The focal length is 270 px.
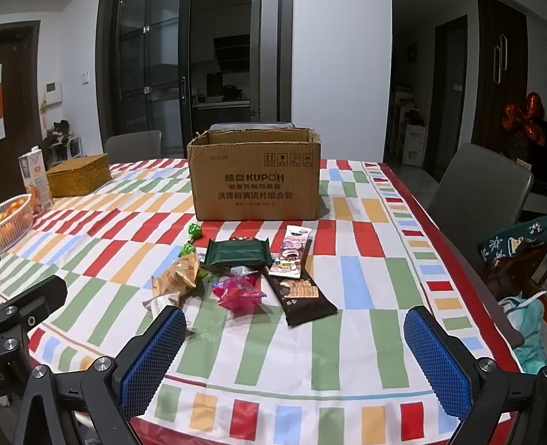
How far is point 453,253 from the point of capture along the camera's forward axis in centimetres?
38.4

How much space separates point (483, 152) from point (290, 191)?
72.8 centimetres

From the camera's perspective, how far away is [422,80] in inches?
117.07

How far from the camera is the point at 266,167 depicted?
44.9 centimetres

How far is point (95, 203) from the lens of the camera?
0.630 m

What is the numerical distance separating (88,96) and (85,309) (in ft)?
7.244

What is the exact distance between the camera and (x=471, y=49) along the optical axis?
1.686 meters

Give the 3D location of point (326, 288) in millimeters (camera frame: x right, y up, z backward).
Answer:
(69, -87, -337)

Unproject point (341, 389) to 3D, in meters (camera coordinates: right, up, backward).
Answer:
(0.060, -0.155, -0.205)

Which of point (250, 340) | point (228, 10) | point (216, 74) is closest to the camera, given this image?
point (250, 340)

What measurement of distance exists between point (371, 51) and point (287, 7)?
0.577 m

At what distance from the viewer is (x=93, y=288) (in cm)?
33.5

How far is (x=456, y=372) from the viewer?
0.056 metres

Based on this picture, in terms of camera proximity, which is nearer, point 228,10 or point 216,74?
point 228,10

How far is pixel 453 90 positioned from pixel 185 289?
3.538m

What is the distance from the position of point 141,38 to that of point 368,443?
236.4 cm

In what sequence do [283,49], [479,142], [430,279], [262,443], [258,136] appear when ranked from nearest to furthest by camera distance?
[262,443] → [430,279] → [258,136] → [283,49] → [479,142]

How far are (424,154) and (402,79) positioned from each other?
1407mm

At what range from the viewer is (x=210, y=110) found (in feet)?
11.576

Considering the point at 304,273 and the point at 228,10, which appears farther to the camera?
the point at 228,10

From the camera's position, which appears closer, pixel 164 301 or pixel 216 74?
pixel 164 301

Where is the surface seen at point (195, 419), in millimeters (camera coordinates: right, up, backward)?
(-75, -174, -182)

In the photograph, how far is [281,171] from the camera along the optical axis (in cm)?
45.1
